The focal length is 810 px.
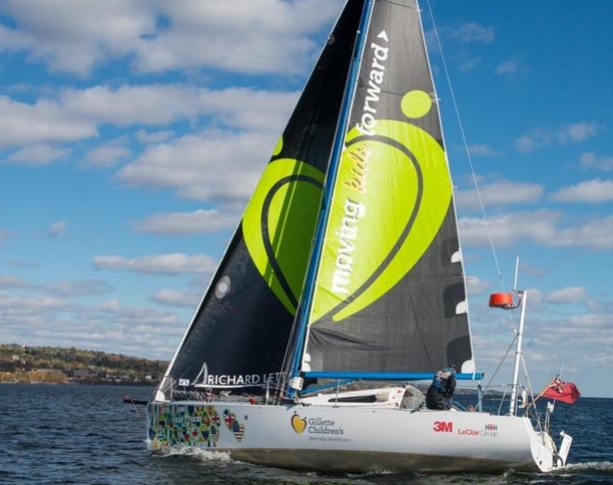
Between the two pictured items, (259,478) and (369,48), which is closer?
(259,478)

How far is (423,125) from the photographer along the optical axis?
20.8m

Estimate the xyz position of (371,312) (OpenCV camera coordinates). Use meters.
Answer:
(1.59, 1.71, 19.89)

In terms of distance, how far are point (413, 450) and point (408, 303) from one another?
4.01 meters

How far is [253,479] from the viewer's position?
17.3m

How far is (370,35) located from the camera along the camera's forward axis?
817 inches

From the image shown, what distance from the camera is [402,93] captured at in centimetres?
2084

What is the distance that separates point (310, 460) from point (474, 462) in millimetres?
3580

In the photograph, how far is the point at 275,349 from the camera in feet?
68.2

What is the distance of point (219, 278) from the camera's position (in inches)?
868

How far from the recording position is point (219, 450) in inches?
756

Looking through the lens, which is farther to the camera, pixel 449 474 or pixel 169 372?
pixel 169 372

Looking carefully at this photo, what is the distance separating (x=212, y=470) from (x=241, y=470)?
656 mm

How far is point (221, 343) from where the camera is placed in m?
21.4

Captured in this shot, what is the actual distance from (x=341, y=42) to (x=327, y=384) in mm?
9534

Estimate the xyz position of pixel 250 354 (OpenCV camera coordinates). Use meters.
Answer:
(-1.44, 2.88, 20.93)

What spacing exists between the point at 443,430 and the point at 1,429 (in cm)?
2222

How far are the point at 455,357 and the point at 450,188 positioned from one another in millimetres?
4312

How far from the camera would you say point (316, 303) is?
64.7 feet

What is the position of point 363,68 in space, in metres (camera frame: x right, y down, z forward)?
(1.46, -4.48, 20.64)
